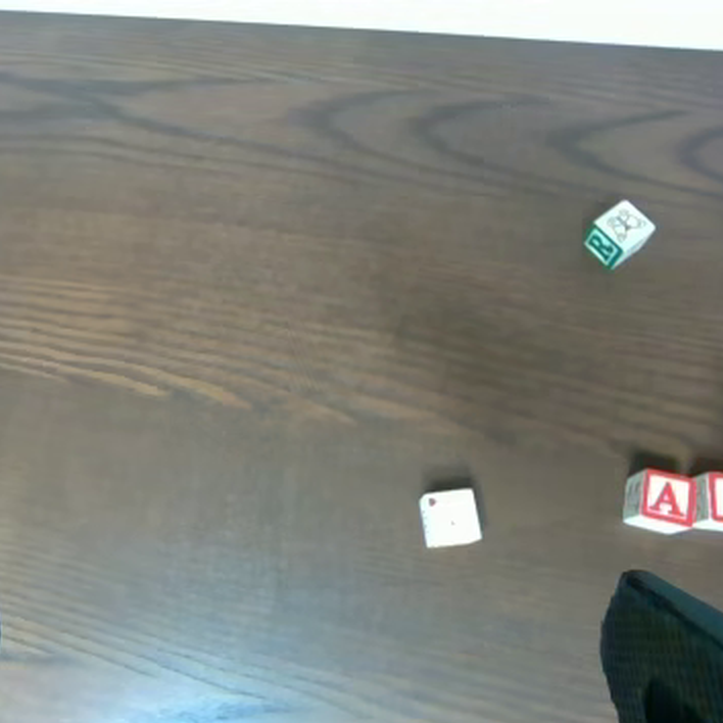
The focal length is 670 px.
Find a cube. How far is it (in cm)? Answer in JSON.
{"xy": [658, 493], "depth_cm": 39.4}
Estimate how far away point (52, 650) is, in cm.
42.4
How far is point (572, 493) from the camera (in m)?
0.428
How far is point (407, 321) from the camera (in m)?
0.479
